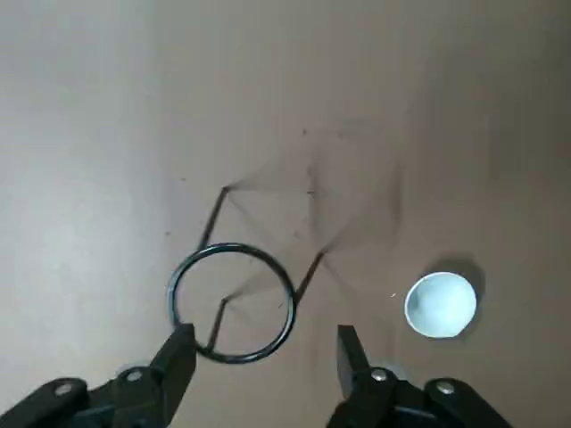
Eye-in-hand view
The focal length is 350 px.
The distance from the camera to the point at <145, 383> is 0.099 m.
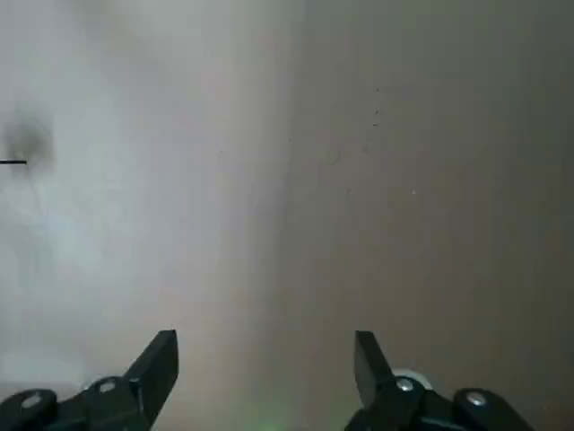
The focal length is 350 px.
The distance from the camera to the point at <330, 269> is 0.619 m.
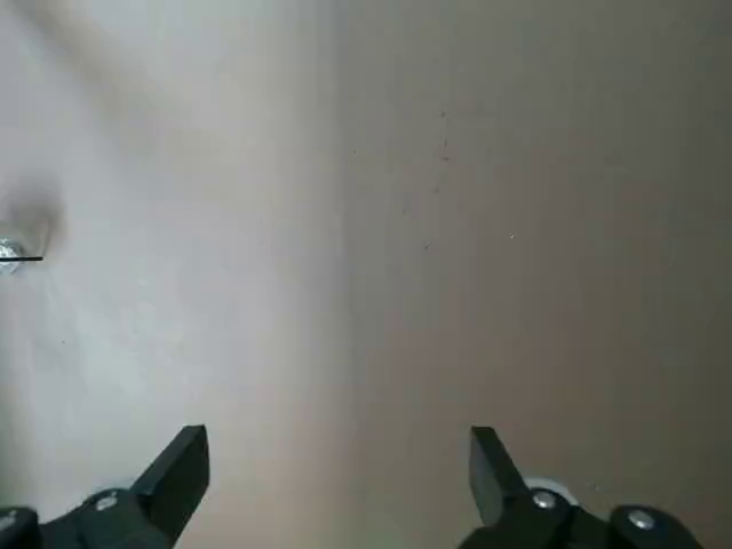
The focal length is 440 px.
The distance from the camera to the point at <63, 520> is 0.099 m.
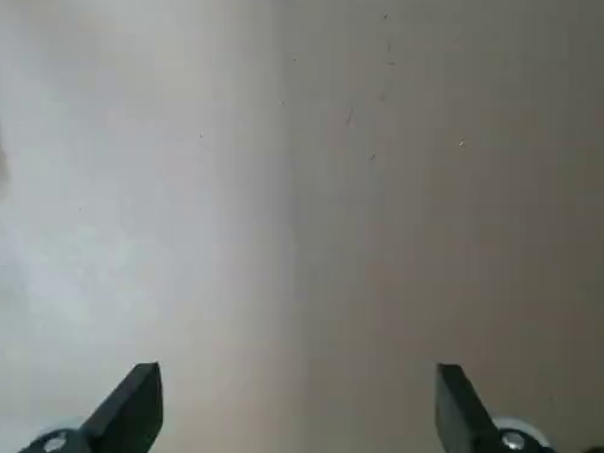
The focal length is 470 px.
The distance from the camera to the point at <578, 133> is 0.547 m.
